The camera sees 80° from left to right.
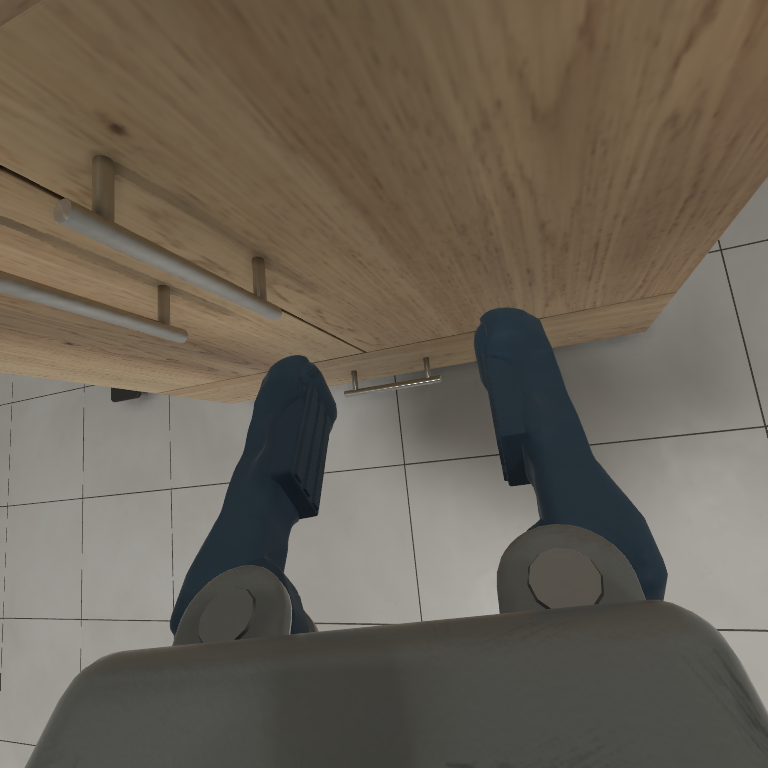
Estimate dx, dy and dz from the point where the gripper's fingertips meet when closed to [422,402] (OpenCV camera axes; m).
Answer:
(0.073, 0.041, 0.793)

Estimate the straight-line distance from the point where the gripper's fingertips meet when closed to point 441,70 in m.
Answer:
0.152

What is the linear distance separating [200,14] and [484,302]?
38.3 cm

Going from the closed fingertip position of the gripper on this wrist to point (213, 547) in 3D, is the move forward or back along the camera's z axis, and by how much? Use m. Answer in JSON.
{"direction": "back", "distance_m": 0.039}

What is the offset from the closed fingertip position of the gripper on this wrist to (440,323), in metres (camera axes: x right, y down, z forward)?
(0.065, -0.071, 0.437)

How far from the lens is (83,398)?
4.112ft

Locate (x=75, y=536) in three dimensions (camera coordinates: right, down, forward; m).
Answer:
(-0.811, 0.401, 1.196)

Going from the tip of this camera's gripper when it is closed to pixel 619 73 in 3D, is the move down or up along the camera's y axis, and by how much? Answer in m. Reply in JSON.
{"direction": "up", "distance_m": 0.138}

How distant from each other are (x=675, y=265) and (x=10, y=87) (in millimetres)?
514

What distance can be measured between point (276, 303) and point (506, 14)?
31.2 centimetres

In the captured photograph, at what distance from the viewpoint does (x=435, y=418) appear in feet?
2.960

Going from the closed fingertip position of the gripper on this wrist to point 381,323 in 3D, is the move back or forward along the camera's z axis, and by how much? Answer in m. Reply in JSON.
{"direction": "forward", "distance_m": 0.413}

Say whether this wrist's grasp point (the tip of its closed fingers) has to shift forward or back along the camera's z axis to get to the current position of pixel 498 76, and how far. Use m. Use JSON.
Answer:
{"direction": "forward", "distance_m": 0.079}

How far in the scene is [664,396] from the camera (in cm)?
77.0

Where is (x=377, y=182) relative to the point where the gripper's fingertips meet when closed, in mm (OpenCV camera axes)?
(-8, -115, 146)

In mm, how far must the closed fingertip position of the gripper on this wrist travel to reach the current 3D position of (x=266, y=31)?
146

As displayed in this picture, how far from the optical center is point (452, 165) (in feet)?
0.855

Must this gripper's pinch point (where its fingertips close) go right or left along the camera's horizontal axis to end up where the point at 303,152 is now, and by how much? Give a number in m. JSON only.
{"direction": "left", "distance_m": 0.047}

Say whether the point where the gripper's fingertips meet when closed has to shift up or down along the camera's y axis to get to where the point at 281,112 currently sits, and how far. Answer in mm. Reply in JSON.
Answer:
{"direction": "up", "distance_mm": 121}

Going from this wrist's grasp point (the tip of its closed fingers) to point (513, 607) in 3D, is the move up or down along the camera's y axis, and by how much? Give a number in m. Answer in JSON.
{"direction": "down", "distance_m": 0.033}
